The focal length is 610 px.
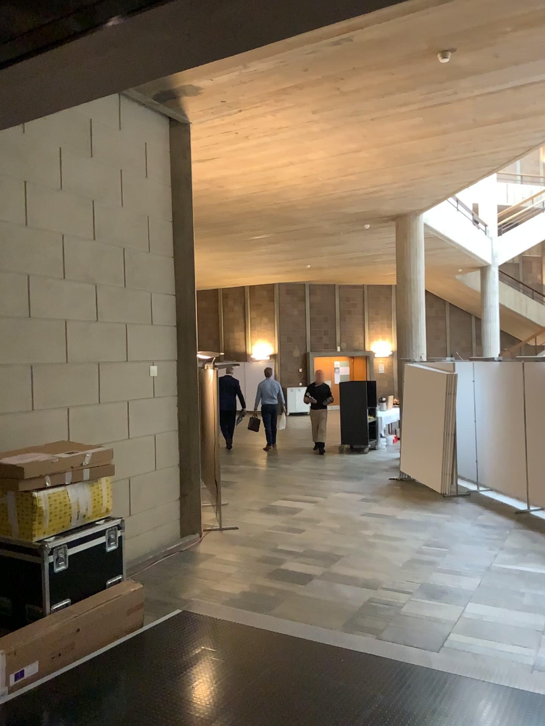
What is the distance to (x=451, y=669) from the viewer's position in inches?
154

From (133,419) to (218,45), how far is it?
3.64 meters

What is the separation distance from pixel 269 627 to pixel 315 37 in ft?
13.7

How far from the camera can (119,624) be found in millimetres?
4461

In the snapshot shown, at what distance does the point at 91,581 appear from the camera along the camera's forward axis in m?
4.52

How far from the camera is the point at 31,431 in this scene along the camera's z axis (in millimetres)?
4367

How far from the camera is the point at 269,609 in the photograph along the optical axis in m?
4.78

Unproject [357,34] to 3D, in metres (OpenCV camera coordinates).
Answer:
(0.23, -0.91, 1.68)

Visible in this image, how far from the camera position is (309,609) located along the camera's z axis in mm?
4777

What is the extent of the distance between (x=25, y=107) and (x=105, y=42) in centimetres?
57

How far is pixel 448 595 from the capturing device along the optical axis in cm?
496

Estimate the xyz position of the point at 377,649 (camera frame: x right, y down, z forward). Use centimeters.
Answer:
(72, 199, 418)

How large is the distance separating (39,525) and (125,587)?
808 millimetres

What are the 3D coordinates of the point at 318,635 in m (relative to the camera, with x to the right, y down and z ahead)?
(0.33, 2.03, 4.47)

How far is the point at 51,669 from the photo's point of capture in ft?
12.8

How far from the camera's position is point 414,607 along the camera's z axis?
4.79 meters
